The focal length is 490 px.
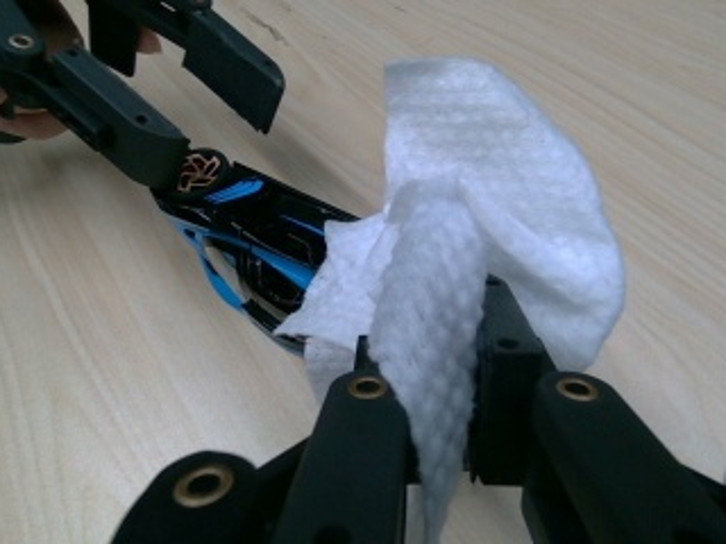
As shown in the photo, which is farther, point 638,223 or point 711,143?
point 711,143

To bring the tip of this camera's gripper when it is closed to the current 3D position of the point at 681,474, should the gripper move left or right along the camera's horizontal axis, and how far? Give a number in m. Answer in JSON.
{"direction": "right", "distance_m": 0.017}

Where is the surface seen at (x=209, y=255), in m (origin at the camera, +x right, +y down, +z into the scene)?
(-0.056, -0.006, 0.185)

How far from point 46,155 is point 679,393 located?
325 millimetres

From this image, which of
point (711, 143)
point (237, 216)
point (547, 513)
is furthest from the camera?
point (711, 143)

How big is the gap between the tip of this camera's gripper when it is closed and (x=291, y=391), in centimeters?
9.1

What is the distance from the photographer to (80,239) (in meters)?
0.240

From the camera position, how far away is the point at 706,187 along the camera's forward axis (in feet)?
0.714

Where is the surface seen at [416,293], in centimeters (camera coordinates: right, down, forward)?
(0.9, 0.4, 8.1)

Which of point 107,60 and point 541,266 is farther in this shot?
point 107,60

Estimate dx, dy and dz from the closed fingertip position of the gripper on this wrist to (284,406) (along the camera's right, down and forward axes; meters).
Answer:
(-0.044, 0.042, 0.069)

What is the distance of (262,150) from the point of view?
265mm

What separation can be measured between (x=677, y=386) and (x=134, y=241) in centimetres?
23.4

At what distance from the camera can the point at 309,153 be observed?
0.850ft

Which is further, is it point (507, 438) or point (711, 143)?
point (711, 143)

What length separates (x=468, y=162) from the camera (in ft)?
0.287

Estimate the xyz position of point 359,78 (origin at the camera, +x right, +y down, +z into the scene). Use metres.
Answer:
(-0.002, -0.115, 0.294)

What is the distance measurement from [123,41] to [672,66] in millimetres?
283

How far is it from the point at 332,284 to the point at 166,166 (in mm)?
76

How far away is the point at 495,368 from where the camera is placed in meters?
0.072

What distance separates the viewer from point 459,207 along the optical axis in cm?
8.7

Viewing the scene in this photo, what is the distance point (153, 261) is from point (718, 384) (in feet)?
0.762

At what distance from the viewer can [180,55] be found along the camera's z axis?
329 mm

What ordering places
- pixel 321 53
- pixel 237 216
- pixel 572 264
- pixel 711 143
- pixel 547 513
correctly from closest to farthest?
pixel 547 513
pixel 572 264
pixel 237 216
pixel 711 143
pixel 321 53

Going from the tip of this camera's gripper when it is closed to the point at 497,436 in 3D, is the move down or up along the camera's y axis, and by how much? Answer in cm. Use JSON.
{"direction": "down", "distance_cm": 1.9}

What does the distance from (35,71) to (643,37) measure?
315mm

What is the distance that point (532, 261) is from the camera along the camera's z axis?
0.092 metres
